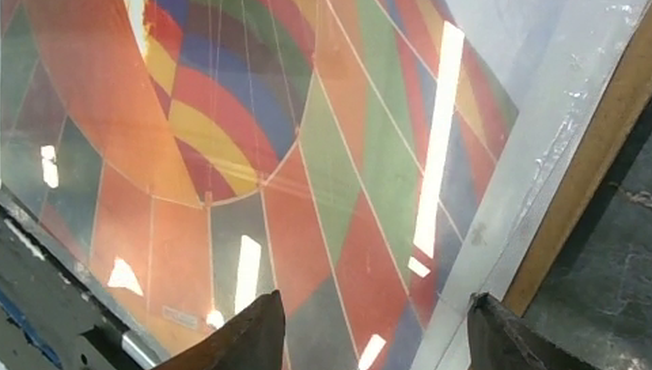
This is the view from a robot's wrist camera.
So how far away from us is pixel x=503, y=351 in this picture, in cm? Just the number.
10
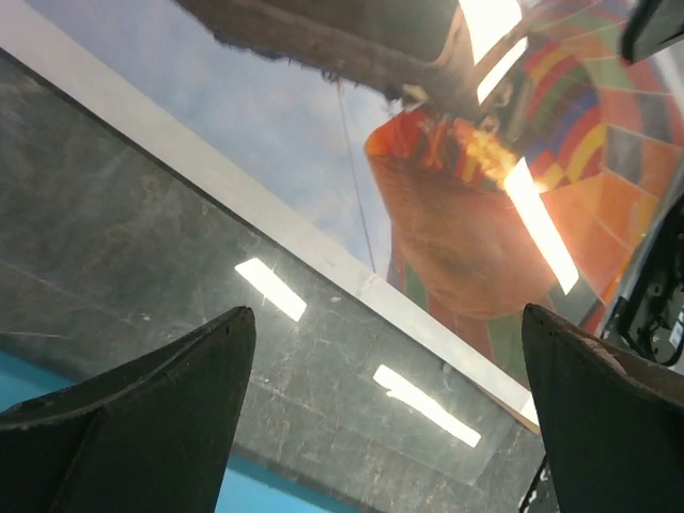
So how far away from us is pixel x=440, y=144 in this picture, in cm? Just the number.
24
